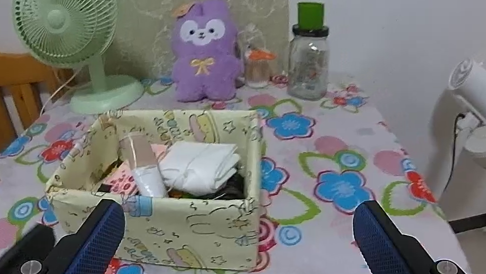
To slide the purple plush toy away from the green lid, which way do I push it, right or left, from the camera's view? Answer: left
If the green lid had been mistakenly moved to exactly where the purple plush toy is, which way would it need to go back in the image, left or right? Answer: right
